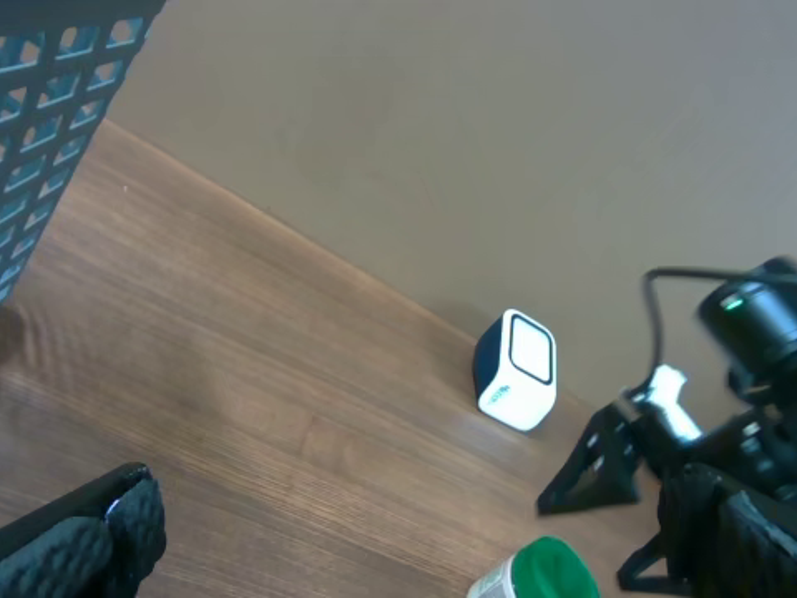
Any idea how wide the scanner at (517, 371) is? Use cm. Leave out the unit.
10.1
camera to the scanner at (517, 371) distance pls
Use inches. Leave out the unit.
24.5
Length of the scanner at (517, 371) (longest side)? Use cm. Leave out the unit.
14.7
